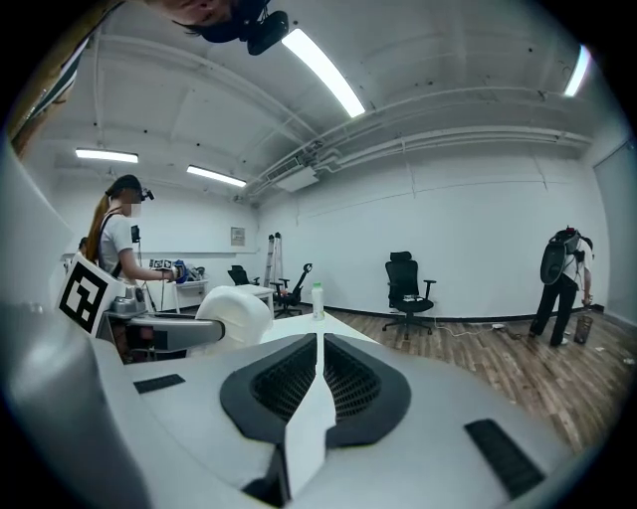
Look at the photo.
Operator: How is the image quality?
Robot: Fisheye-distorted, with dark corners
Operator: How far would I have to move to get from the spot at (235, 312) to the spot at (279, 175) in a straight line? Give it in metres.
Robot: The distance from the spot at (235, 312) to the spot at (279, 175) is 3.18 m.
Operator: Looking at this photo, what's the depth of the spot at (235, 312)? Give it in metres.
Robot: Measured from the camera, the spot at (235, 312) is 0.17 m away.
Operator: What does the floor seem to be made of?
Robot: Wood or wood-look planks
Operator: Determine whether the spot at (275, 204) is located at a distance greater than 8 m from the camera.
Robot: no
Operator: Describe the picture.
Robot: A wide fisheye view over a pale gripper shows a white-walled room with people, office chairs, a ladder and a small bottle on a table.
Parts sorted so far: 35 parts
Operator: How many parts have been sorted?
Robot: 35 parts
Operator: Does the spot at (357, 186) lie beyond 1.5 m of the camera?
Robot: yes
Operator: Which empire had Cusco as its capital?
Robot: Cusco was the capital of the Inca Empire.
